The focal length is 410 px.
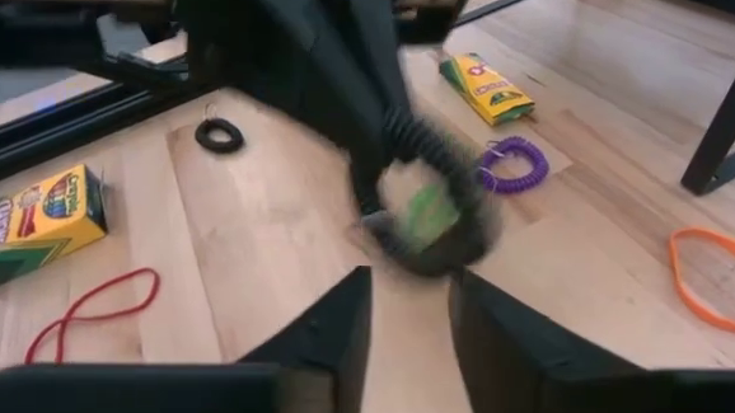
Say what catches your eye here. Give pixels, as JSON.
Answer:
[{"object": "black coil", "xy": [432, 191]}]

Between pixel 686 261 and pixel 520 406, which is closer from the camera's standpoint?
pixel 520 406

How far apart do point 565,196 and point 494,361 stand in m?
0.23

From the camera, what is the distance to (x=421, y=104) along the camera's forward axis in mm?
374

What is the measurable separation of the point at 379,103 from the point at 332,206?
0.20 metres

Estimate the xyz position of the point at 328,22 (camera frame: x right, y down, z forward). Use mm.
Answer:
(-12, -59, 132)

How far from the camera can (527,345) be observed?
0.06m

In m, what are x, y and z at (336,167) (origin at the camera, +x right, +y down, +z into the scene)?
(-0.025, -0.032, 0.340)

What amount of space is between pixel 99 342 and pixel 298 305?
0.13m

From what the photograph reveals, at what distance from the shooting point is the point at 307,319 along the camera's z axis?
0.07 metres

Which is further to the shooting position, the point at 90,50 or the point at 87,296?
the point at 87,296

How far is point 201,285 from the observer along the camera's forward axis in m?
0.29

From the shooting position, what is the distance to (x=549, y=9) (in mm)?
445

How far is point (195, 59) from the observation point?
13.3 centimetres

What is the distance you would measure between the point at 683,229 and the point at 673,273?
0.108 ft

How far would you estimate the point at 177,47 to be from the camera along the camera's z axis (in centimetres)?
54.7

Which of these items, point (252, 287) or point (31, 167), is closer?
point (252, 287)

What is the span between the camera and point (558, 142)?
31.1 centimetres
